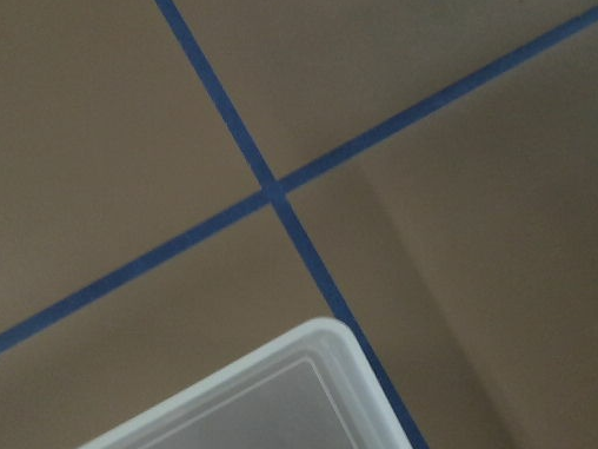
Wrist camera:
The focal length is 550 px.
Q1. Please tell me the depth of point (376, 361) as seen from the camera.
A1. Maybe 316 millimeters.

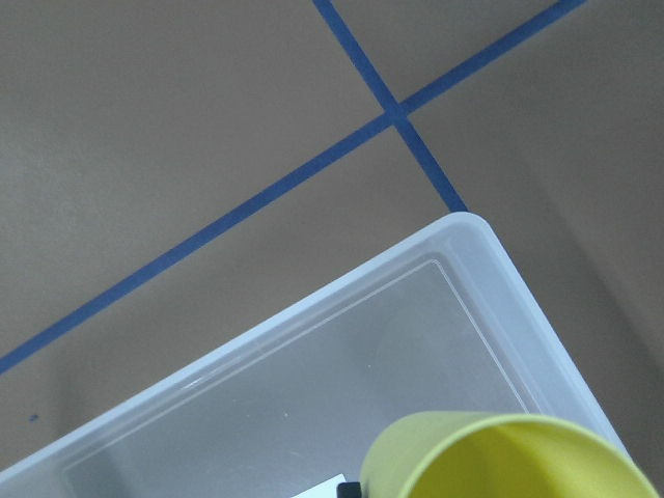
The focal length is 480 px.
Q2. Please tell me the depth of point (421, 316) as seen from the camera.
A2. Maybe 306 millimeters.

